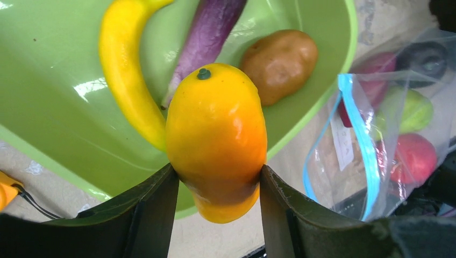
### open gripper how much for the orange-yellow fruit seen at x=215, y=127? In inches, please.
Approximately 2 in.

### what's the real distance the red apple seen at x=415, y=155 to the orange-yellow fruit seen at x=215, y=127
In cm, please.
Approximately 34 cm.

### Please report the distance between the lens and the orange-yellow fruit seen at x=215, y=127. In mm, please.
Approximately 114 mm.

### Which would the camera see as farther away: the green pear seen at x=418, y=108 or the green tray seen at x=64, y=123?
The green pear.

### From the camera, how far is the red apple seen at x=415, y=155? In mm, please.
Approximately 324 mm.

